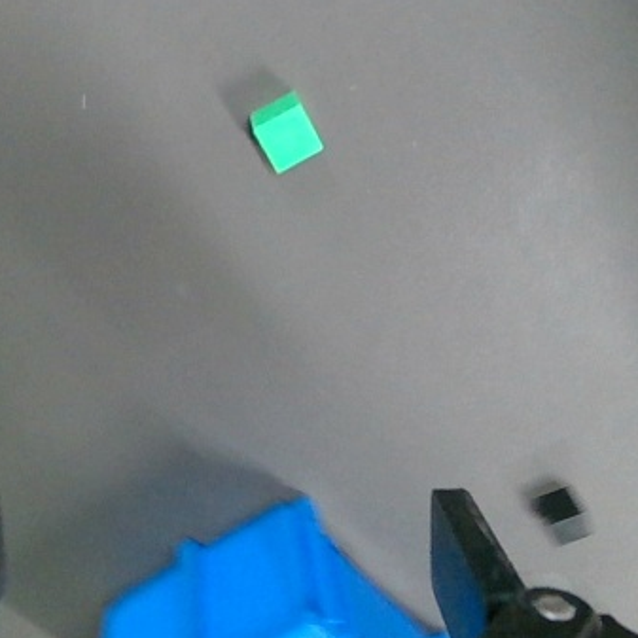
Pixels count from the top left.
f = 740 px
What's the fingertip-to-target distance if the target is the green cube, in mm? No need to be exact.
~358 mm.
